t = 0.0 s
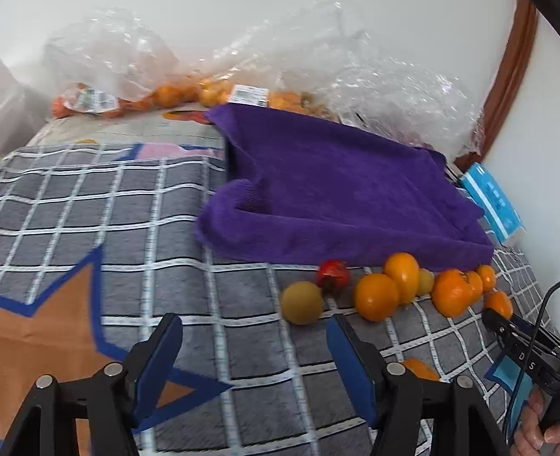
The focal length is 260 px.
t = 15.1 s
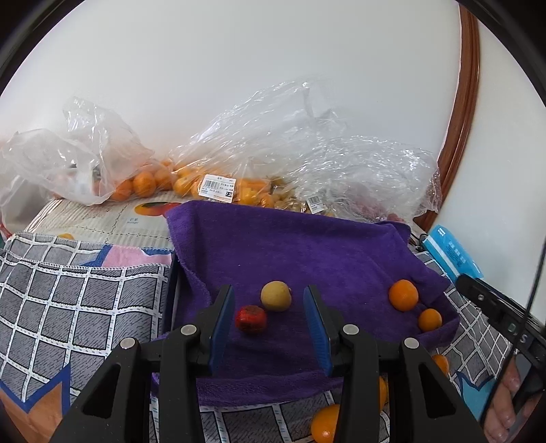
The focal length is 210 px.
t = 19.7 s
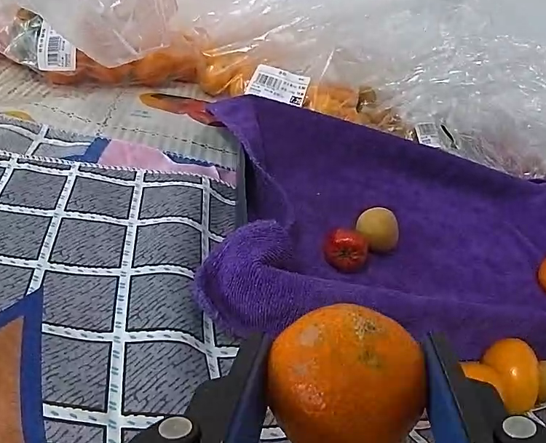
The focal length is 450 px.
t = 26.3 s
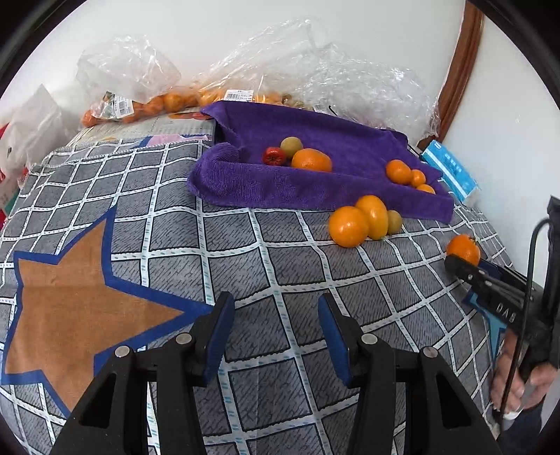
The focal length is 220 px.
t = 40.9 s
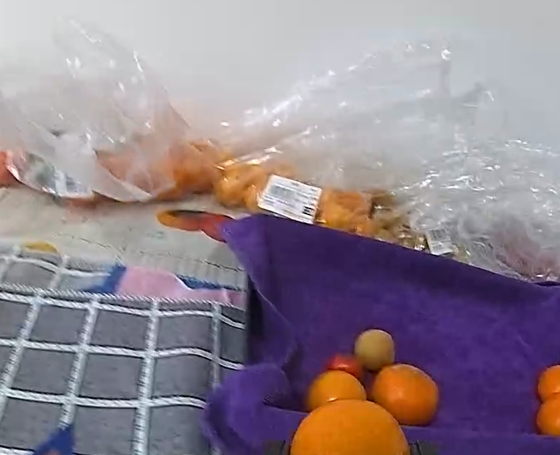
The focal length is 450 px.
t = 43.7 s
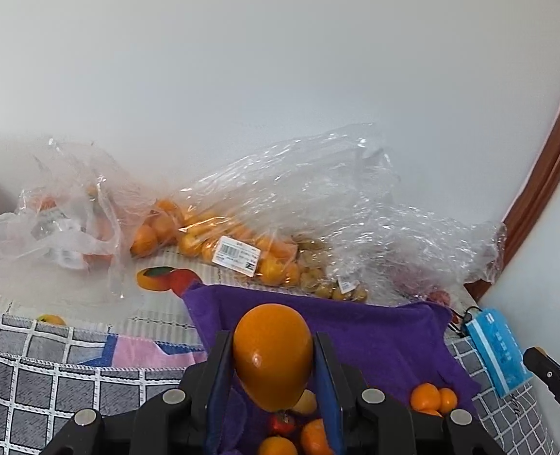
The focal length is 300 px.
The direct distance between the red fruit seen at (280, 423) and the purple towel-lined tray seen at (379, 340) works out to 0.201 m.
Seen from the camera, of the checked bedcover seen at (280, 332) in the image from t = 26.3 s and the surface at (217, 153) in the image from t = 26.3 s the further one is the surface at (217, 153) in the image from t = 26.3 s.
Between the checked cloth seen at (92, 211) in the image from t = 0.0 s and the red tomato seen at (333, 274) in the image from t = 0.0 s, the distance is 0.192 m.
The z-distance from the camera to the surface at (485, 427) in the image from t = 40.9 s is 0.257 m.
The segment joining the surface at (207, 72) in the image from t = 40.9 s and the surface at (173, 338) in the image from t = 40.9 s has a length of 0.320 m.
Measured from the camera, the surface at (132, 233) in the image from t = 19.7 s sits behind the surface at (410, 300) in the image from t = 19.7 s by 0.032 m.
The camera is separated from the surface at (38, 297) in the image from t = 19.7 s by 0.174 m.
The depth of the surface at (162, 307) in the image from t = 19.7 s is 0.186 m.
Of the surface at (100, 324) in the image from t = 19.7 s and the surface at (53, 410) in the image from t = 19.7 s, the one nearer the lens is the surface at (53, 410) in the image from t = 19.7 s.
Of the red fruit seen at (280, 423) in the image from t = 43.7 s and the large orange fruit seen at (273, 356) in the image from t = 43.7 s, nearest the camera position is the large orange fruit.
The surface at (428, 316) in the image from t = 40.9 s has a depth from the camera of 0.360 m.
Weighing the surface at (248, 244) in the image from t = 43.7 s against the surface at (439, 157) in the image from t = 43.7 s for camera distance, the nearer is the surface at (248, 244) in the image from t = 43.7 s.
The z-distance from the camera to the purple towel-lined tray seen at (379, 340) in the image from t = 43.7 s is 0.361 m.
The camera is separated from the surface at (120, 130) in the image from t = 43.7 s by 0.347 m.
